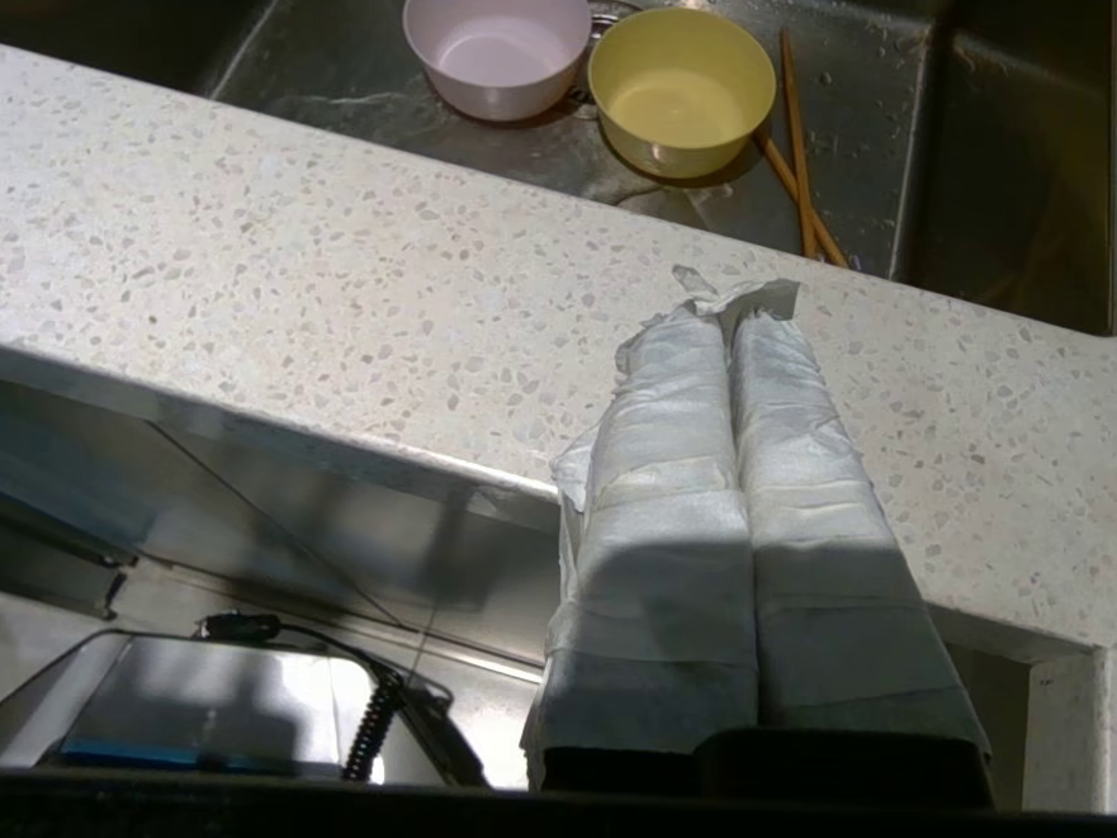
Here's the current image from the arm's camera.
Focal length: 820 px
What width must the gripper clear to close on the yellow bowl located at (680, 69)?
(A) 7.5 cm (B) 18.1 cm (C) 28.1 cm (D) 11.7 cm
(D)
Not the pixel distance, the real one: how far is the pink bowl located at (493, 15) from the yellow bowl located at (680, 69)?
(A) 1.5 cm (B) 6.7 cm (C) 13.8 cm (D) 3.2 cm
(C)
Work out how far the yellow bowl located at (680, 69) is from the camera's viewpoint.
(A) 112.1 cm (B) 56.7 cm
(B)
